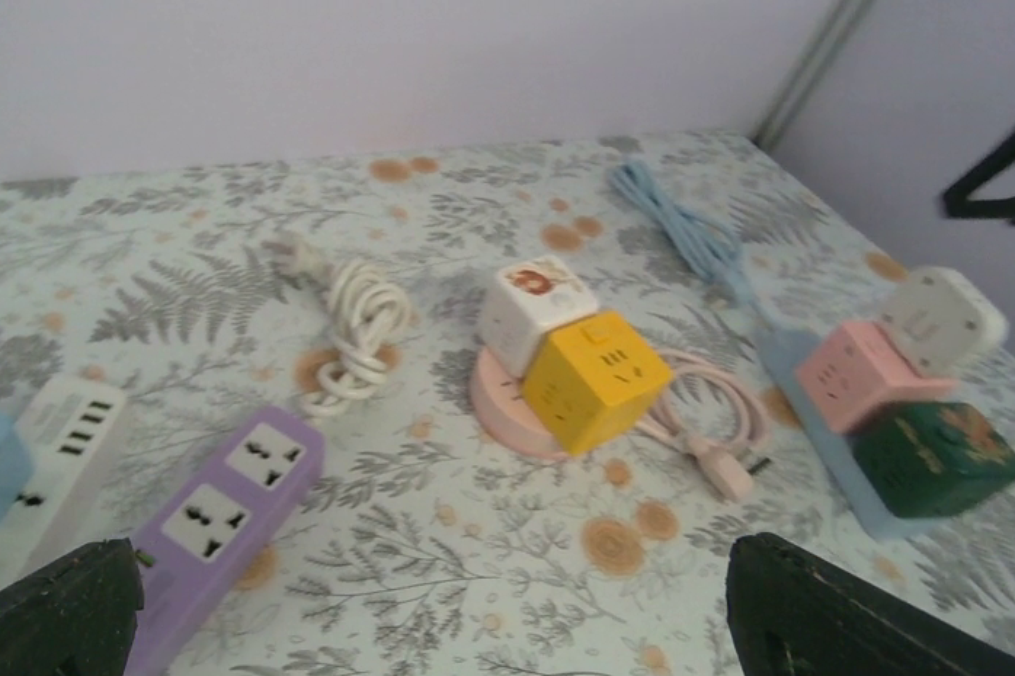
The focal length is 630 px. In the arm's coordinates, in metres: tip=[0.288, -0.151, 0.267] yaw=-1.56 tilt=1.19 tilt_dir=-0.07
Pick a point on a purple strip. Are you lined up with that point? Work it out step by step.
Purple strip: at (226, 512)
Going straight down, the gripper lands: below the image
Offset right in the image ~ -0.066 m
Offset up in the image ~ 0.123 m
Image right, in the arm's axes = (cos(yaw), sin(yaw)) = (cos(-1.56), sin(-1.56)) = (0.011, -1.000)
Image up, in the arm's axes = (-sin(yaw), cos(yaw)) = (1.000, 0.011)
Move = offset right * image right + offset up * image up = -0.066 * (0.011, -1.000) + 0.123 * (1.000, 0.011) = (0.122, 0.067) m
New position = tip + move = (0.288, -0.151) + (0.122, 0.067) = (0.410, -0.084) m
Distance to move = sqrt(0.122**2 + 0.067**2) = 0.139 m
Lined up (within 0.02 m)? 0.139 >= 0.02, so no
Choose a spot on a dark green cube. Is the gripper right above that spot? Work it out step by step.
Dark green cube: at (938, 455)
Going straight down, the gripper lands: below the image
Offset right in the image ~ 0.350 m
Offset up in the image ~ 0.169 m
Image right, in the arm's axes = (cos(yaw), sin(yaw)) = (cos(-1.56), sin(-1.56)) = (0.011, -1.000)
Image up, in the arm's axes = (-sin(yaw), cos(yaw)) = (1.000, 0.011)
Move = offset right * image right + offset up * image up = 0.350 * (0.011, -1.000) + 0.169 * (1.000, 0.011) = (0.173, -0.348) m
New position = tip + move = (0.288, -0.151) + (0.173, -0.348) = (0.461, -0.499) m
Distance to move = sqrt(0.173**2 + (-0.348)**2) = 0.389 m
Lined up (within 0.02 m)? 0.389 >= 0.02, so no
